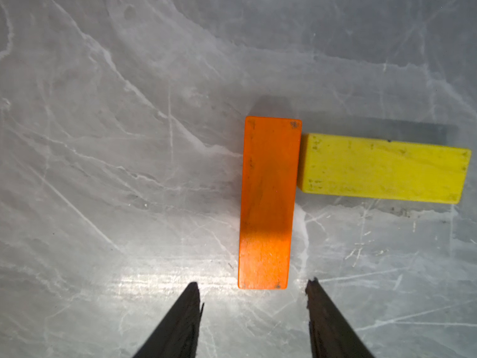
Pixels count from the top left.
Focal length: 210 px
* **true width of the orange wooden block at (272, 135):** 2.8 cm
